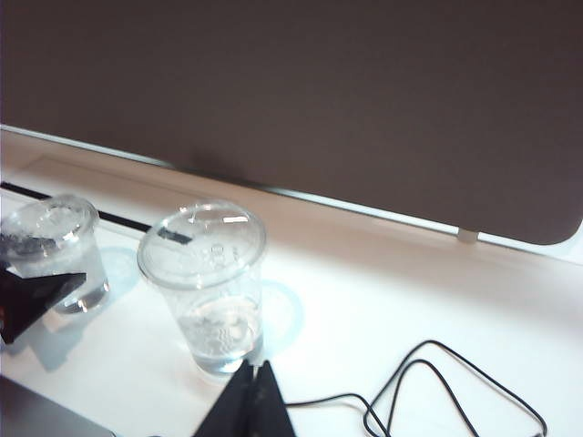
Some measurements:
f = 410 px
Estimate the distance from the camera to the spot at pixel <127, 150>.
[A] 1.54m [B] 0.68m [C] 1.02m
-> [B]
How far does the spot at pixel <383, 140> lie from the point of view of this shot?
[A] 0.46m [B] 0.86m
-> [A]
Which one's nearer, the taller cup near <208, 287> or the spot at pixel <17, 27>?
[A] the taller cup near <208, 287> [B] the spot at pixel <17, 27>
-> [A]
